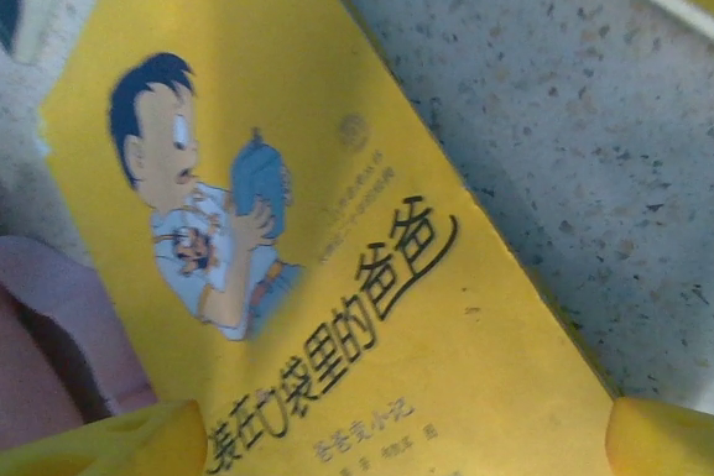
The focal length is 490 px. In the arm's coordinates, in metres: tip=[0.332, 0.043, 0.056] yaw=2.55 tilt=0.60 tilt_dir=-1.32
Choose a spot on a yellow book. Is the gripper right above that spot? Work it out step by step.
Yellow book: at (306, 273)
Where the gripper would land: (457, 378)
Gap right in the image ≈ -0.046 m
Gap up in the image ≈ 0.023 m
Image right, in the arm's axes = (cos(yaw), sin(yaw)) = (cos(2.55), sin(2.55)) = (-0.830, 0.558)
Image up, in the arm's axes = (-sin(yaw), cos(yaw)) = (-0.558, -0.830)
Move = gap right × image right + gap up × image up = -0.046 × (-0.830, 0.558) + 0.023 × (-0.558, -0.830) = (0.025, -0.045) m
Goal = tip + move = (0.332, 0.043) + (0.025, -0.045) = (0.357, -0.002) m
Distance to move = √(0.025² + (-0.045)²) = 0.051 m
Lined up (within 0.02 m)? 0.051 ≥ 0.02, so no
